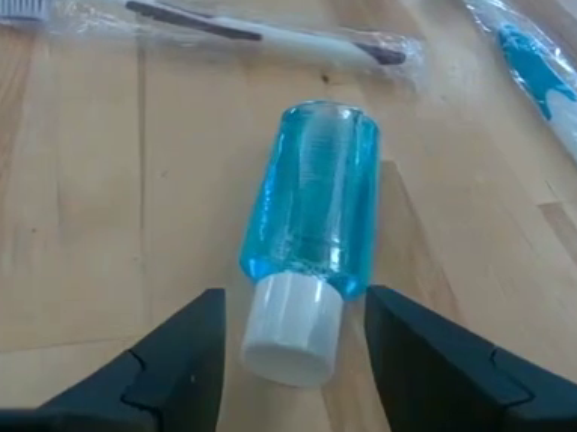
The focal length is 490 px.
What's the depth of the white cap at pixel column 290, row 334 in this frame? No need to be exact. 0.11 m.
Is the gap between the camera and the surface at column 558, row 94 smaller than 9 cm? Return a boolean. False
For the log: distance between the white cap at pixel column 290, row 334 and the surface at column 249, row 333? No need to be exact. 0.01 m.
